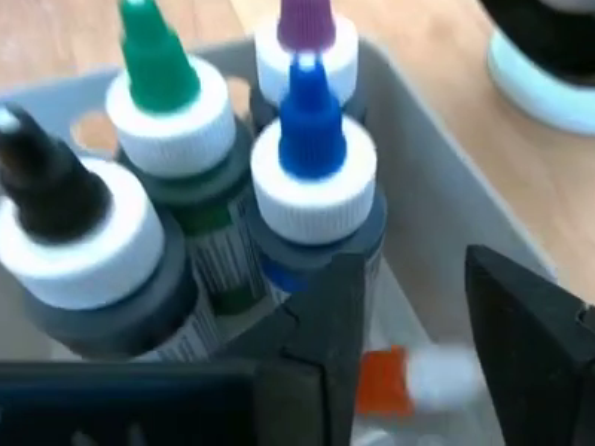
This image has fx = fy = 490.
Seen in this image, does the gripper lie left or right of the tray @ (451, 214)?
left

To reach the tray @ (451, 214), which is stationary, would the small dropper bottle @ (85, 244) move closer to the camera or farther from the camera?
farther

State whether the tray @ (451, 214) lies to the right or left of the small dropper bottle as seen in the image.
right

